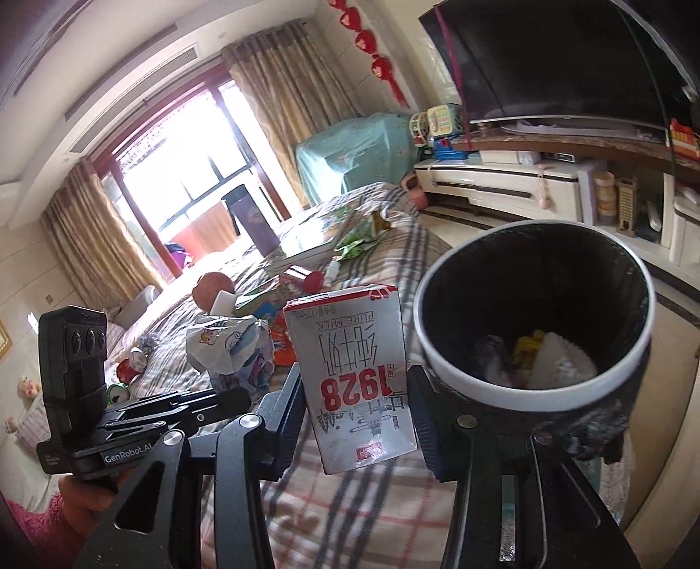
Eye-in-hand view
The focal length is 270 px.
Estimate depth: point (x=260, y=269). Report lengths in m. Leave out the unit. 0.566
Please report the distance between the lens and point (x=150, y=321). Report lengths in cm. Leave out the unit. 151.9
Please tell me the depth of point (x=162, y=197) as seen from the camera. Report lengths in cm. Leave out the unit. 309.4
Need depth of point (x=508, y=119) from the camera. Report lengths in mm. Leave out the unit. 945
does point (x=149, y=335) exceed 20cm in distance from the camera Yes
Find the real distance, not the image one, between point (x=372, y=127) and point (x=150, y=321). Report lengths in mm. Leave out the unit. 2143
